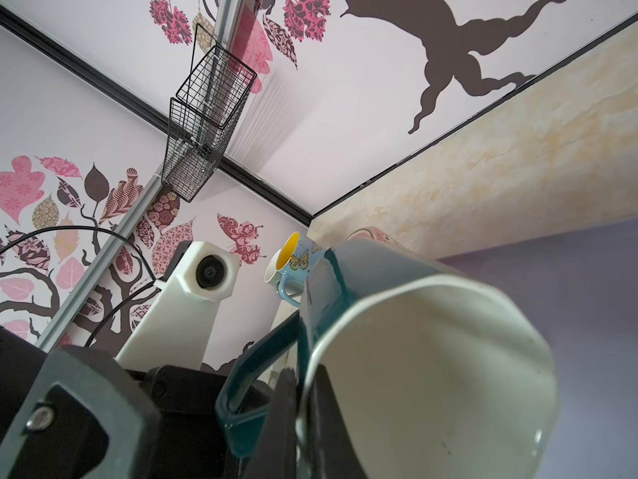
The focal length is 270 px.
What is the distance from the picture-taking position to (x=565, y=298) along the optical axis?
235 mm

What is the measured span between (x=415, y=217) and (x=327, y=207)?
0.426m

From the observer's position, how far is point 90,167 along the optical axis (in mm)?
665

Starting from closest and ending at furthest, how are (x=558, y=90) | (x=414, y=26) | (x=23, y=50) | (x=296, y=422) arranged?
(x=296, y=422) → (x=558, y=90) → (x=414, y=26) → (x=23, y=50)

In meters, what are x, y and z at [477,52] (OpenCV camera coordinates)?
(0.235, -0.260, 0.406)

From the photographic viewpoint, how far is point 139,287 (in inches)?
26.82

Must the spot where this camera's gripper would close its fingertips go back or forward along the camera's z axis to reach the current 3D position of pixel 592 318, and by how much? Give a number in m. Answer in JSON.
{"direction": "forward", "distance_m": 0.119}

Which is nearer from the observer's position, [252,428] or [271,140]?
[252,428]

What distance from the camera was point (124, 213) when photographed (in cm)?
68.8

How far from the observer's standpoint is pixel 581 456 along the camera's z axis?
0.623ft

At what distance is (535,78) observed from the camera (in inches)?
15.89

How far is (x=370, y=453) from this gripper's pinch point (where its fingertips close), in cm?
5.2

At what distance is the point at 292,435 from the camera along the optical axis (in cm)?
7.1

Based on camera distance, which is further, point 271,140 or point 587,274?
point 271,140

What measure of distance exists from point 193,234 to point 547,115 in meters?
0.796

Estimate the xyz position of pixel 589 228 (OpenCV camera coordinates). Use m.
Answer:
(0.229, -0.009, 0.242)

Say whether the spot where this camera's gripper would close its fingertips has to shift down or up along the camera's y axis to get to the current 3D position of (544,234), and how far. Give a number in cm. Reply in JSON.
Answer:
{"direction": "up", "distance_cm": 5.3}

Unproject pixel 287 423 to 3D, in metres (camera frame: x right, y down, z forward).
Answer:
(-0.009, 0.046, 0.073)

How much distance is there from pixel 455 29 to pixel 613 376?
0.423m

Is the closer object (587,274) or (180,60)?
(587,274)

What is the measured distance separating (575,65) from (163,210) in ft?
2.862

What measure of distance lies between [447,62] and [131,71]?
737 millimetres

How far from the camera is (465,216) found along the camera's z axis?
0.368 meters

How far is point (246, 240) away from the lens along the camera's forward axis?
856 millimetres

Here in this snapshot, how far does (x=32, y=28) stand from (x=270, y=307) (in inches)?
36.96

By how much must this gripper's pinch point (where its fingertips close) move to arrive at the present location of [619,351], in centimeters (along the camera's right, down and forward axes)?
(20.9, 2.3, 10.1)

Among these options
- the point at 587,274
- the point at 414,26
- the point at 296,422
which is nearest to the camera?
the point at 296,422
